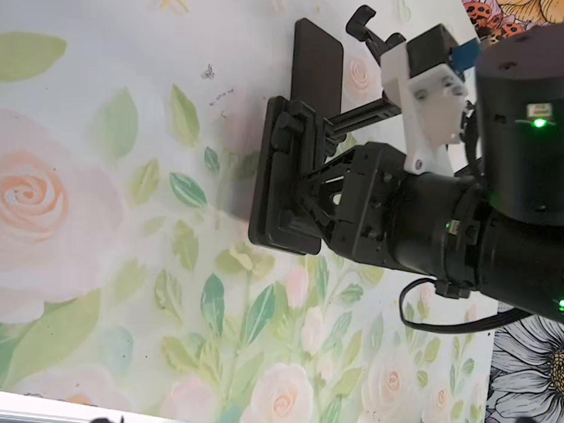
[INFO] distance from camera to the point at (307, 73) (centimeters): 40.0
[INFO] the point at (122, 336)/the point at (4, 304) closer to camera: point at (4, 304)
[INFO] depth to the point at (97, 162) (centimeters): 27.0
[INFO] the point at (102, 256) camera depth (centimeters): 27.0
